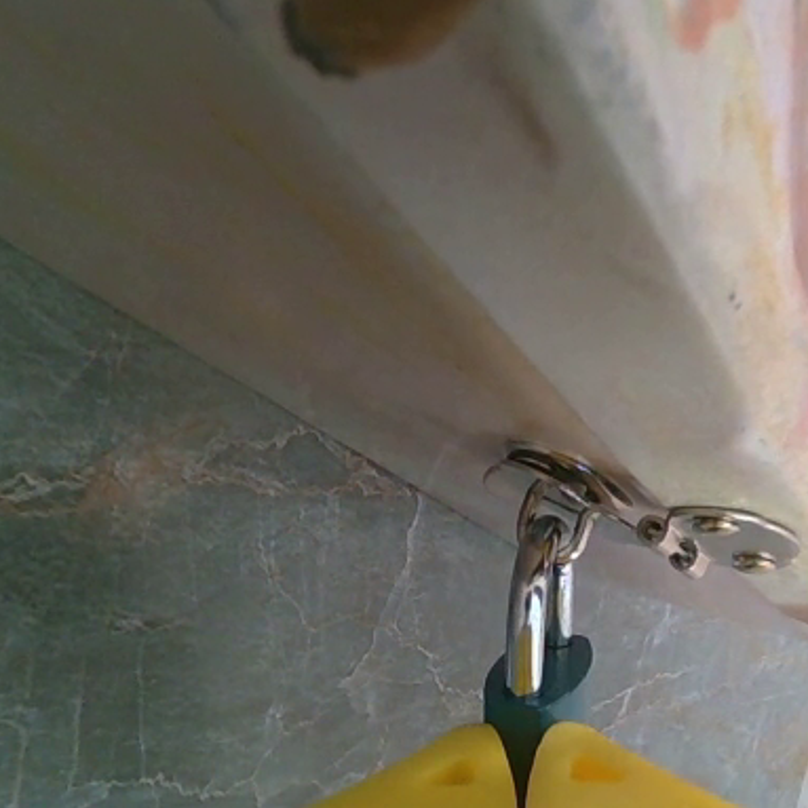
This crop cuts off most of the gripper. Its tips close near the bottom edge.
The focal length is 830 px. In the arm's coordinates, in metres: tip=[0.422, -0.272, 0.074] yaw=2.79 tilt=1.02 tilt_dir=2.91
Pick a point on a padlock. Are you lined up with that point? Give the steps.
Padlock: pixel (551, 688)
Going straight down, the gripper lands at: (183, 633)
Gap right in the image ~ 0.004 m
Gap up in the image ~ 0.009 m, ignoring height (the point only appears below the landing spot because of the viewpoint)
Image right, in the arm's axes = (cos(yaw), sin(yaw)) = (cos(2.79), sin(2.79)) = (-0.939, 0.344)
Image up, in the arm's axes = (-sin(yaw), cos(yaw)) = (-0.344, -0.939)
Move = gap right * image right + gap up * image up = 0.004 * (-0.939, 0.344) + 0.009 * (-0.344, -0.939) = (-0.007, -0.007) m
New position = tip + move = (0.422, -0.272) + (-0.007, -0.007) = (0.415, -0.279) m
Distance to move = sqrt((-0.007)**2 + (-0.007)**2) = 0.010 m
Lined up (within 0.02 m)? 0.010 < 0.02, so yes
